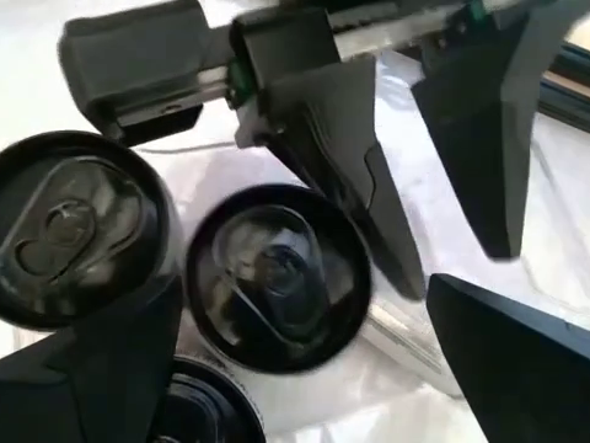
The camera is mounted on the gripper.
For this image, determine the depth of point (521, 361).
75 mm
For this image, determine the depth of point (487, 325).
84 mm
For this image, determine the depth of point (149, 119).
125 mm
